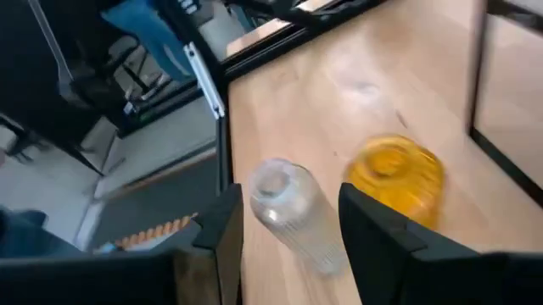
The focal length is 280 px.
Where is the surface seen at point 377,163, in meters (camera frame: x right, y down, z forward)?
(0.076, 0.008, 0.195)

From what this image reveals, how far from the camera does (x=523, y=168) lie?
0.785 feet

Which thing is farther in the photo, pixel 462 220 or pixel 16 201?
pixel 16 201

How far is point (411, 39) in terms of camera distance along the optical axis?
41.4 centimetres

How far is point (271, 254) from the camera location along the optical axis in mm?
296

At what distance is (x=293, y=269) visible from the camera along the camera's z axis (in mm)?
275

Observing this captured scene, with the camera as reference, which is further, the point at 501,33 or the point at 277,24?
the point at 277,24

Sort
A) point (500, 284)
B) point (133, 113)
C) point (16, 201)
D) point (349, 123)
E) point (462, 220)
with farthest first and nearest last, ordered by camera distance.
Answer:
point (16, 201) → point (133, 113) → point (349, 123) → point (462, 220) → point (500, 284)

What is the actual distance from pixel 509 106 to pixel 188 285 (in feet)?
1.174

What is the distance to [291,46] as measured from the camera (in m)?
0.548

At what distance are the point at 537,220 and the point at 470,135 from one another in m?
0.096

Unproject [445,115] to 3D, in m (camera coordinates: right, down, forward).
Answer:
(0.197, -0.040, 0.306)

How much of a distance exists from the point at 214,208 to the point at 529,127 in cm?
31.9

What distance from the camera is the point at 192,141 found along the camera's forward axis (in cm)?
203.5

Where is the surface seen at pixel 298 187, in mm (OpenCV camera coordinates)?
(18, 24, 184)

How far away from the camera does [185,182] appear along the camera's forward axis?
5.761 ft

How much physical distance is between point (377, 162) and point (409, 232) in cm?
13.5

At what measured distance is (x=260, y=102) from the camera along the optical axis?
488 mm

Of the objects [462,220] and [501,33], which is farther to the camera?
[501,33]

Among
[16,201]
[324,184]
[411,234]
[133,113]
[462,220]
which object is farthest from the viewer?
[16,201]

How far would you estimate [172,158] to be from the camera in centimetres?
200.5

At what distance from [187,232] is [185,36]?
506mm

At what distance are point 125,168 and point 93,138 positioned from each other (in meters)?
1.043
